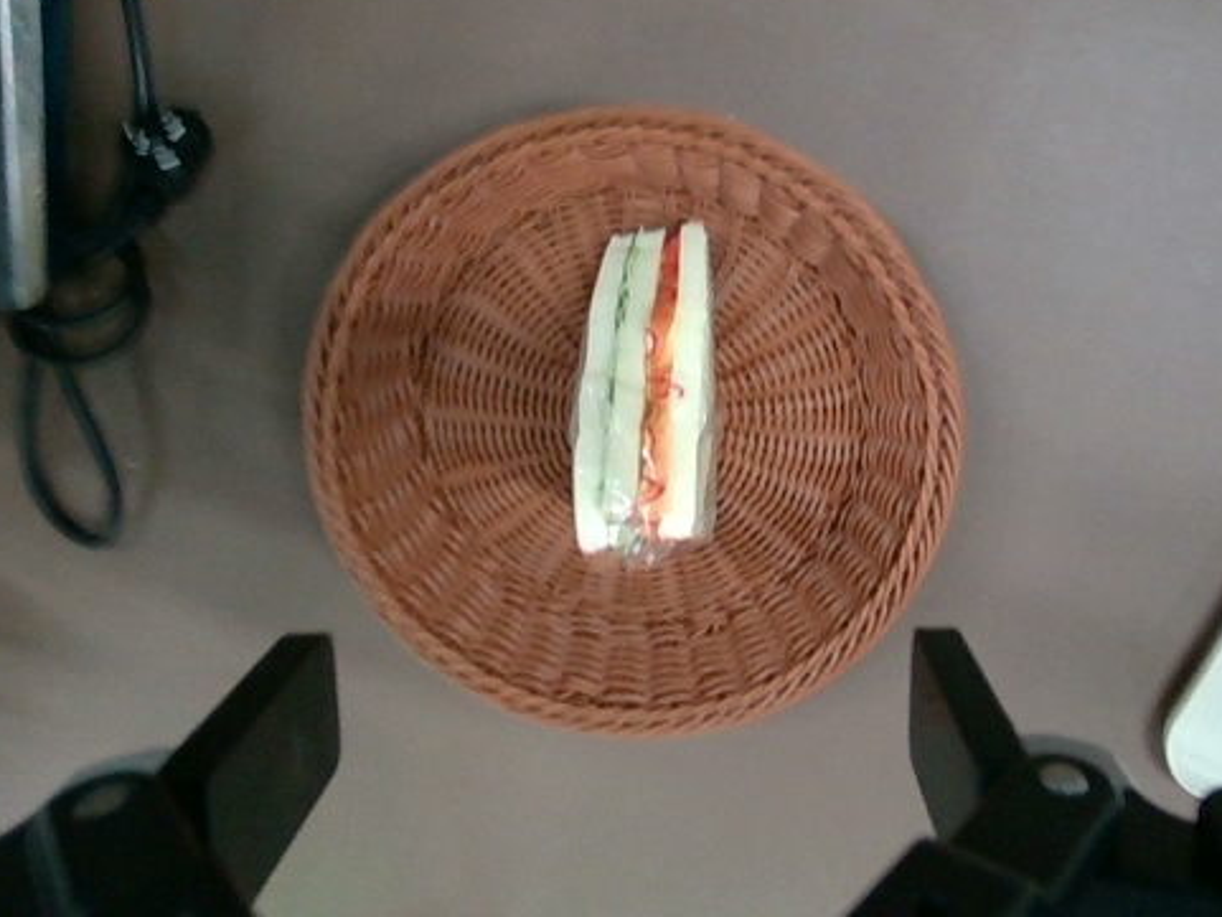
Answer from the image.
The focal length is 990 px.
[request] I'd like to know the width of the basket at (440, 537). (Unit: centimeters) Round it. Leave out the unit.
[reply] 29
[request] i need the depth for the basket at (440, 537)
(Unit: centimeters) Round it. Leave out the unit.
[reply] 49
